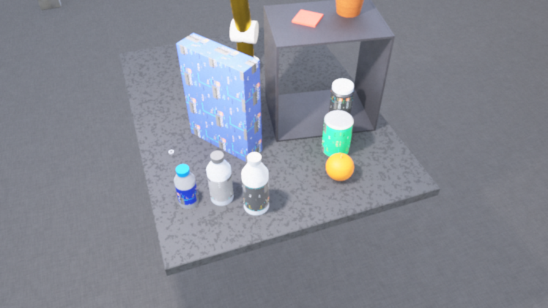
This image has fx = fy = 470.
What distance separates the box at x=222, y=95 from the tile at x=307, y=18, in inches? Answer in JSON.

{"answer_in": 11.3}

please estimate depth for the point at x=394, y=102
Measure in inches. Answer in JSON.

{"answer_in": 105.9}

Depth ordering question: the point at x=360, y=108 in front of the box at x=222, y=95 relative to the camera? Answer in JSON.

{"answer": false}

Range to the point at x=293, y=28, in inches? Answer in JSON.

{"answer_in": 44.8}

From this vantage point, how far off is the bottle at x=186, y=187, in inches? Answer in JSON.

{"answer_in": 42.3}

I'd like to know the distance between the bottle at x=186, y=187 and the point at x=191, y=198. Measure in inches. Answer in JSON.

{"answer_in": 1.7}

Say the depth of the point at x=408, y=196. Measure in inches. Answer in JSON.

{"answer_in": 45.5}

